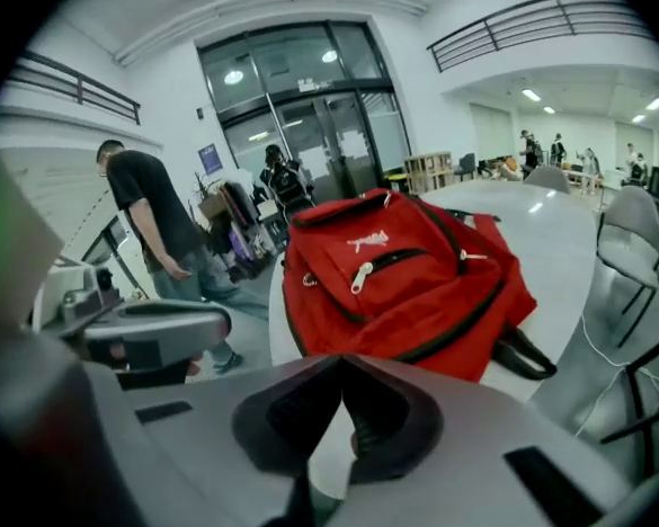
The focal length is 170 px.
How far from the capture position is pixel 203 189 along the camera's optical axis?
6.486ft

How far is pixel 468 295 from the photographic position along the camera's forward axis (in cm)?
17.9

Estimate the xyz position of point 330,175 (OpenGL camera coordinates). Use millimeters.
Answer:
(6, 1608, -2924)

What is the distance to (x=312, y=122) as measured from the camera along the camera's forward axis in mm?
2486

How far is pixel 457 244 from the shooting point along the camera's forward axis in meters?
0.22

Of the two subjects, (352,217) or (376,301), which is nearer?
(376,301)

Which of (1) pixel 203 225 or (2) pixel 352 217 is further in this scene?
(1) pixel 203 225

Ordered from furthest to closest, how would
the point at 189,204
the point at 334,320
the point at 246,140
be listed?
the point at 246,140 → the point at 189,204 → the point at 334,320

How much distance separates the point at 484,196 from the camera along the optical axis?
0.48m

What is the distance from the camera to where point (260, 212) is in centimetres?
205.2

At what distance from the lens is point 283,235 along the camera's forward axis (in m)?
2.42

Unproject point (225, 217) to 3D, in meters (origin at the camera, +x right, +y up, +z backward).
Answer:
(-1.430, 0.633, -2.152)

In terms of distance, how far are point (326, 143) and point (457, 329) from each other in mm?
3359

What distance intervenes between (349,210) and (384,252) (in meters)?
0.13

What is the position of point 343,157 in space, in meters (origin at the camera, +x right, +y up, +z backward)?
(0.223, 1.947, -2.844)

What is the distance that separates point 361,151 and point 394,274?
344.0cm

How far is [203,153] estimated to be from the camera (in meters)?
2.03

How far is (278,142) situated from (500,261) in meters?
3.26

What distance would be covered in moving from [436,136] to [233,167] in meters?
3.77

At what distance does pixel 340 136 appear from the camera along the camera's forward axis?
8.837ft

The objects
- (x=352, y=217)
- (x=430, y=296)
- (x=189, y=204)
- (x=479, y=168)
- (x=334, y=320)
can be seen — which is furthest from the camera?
(x=479, y=168)

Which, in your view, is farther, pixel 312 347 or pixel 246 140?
pixel 246 140

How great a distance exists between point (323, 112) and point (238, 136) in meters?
1.50
